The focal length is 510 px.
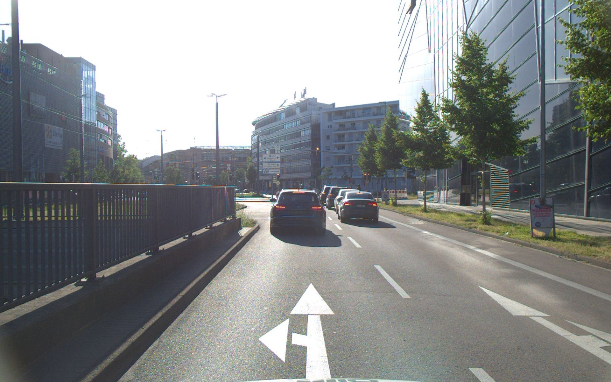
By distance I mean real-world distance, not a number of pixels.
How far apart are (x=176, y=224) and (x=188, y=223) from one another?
104cm

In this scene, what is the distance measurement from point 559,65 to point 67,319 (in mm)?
10607

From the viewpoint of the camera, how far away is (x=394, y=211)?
114ft

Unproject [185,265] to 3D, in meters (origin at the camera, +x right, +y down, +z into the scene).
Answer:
(-2.20, 1.30, 9.03)

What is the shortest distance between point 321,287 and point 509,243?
9061 millimetres

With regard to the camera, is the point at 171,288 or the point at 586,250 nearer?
the point at 171,288

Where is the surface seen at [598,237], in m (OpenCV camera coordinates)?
(8.31, 1.37, 14.84)

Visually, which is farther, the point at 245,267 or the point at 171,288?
the point at 245,267

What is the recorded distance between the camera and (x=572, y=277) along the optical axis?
9507 millimetres

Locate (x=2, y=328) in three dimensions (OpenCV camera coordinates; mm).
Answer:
(-2276, 985, 3794)

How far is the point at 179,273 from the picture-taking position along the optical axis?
826 centimetres

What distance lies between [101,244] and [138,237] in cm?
121

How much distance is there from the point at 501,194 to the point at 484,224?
36.3 feet

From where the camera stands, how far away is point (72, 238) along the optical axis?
16.4 ft

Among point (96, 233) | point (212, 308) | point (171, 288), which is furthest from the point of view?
point (171, 288)

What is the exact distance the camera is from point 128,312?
5.73m

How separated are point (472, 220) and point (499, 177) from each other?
9.64 meters

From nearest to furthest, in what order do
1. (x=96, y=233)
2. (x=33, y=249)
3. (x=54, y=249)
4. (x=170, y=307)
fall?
(x=33, y=249) < (x=54, y=249) < (x=96, y=233) < (x=170, y=307)

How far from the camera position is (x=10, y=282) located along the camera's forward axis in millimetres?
3890

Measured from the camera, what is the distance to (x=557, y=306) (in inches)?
278

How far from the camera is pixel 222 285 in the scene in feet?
26.3

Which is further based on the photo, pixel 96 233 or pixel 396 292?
pixel 396 292

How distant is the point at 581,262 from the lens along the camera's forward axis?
11.4 metres
